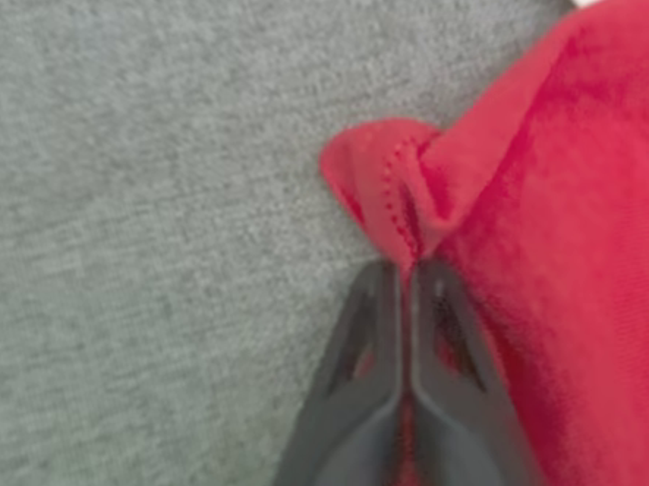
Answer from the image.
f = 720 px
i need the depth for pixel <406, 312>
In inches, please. About 3.5 in.
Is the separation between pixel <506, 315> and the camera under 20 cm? yes
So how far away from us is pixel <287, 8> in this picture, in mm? I'd say 103 mm.
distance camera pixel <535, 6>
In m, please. Somewhere near 0.101 m.
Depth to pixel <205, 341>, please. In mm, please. That's 96 mm.
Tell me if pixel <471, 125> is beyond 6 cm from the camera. yes
